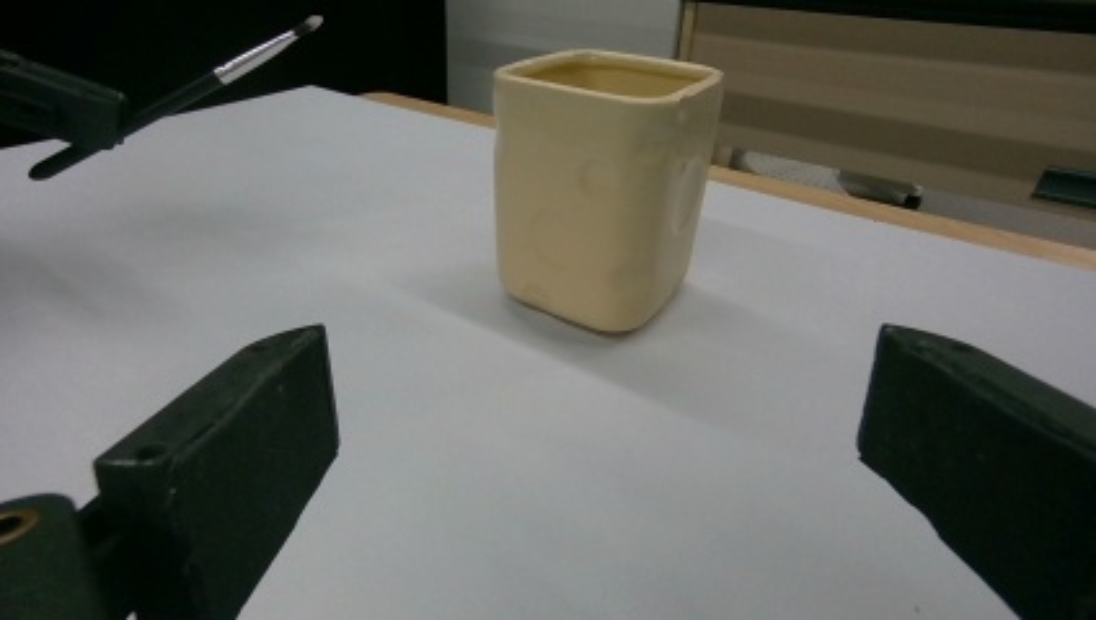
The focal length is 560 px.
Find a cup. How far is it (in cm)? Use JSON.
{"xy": [606, 114], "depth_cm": 20.2}
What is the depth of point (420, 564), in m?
0.165
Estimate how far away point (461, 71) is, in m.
1.763
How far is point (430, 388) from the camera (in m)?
0.229
